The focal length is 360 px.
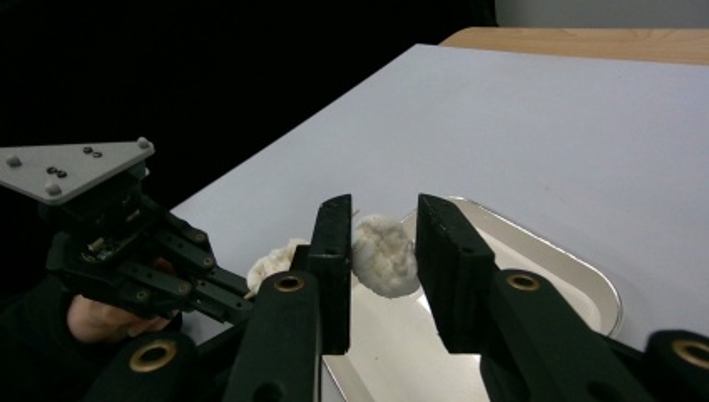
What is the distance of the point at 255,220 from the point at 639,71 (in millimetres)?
396

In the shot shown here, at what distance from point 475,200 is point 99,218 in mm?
251

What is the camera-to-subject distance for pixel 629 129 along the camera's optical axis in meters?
0.273

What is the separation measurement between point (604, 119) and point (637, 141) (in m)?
0.038

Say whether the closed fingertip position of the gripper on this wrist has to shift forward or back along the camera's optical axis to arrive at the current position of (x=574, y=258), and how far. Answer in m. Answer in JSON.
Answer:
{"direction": "forward", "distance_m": 0.087}

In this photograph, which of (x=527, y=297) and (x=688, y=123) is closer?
(x=527, y=297)

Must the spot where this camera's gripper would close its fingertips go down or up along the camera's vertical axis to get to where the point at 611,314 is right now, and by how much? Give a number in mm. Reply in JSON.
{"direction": "down", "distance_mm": 46}

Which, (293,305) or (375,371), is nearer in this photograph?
(293,305)

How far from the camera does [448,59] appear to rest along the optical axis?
505mm

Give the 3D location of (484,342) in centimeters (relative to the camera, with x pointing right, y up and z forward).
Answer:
(2.7, -2.8, 7.3)

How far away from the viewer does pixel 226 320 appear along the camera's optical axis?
212mm

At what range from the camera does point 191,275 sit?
8.61 inches

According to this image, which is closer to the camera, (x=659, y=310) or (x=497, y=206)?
(x=659, y=310)

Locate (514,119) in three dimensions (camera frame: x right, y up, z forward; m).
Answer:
(0.153, 0.078, 0.343)

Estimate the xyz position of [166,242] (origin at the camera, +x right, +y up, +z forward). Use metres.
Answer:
(-0.113, -0.024, 0.219)

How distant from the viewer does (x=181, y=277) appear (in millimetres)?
225

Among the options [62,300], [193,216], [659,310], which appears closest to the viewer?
[659,310]

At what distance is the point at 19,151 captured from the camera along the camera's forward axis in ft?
0.590

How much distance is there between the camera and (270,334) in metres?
0.056

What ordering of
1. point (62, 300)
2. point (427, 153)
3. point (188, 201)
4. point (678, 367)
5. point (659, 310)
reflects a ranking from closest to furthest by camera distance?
point (678, 367) → point (659, 310) → point (62, 300) → point (427, 153) → point (188, 201)

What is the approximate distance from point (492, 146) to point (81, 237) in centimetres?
31.1

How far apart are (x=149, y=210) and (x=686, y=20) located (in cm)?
85.2

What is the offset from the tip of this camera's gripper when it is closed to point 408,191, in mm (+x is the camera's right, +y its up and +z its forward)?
(42, 17, 217)

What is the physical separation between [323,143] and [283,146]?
78 millimetres

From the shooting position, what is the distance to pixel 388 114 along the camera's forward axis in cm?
45.8

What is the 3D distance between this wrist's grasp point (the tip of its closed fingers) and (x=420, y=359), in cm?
13.0

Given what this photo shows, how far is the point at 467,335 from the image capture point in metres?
0.076
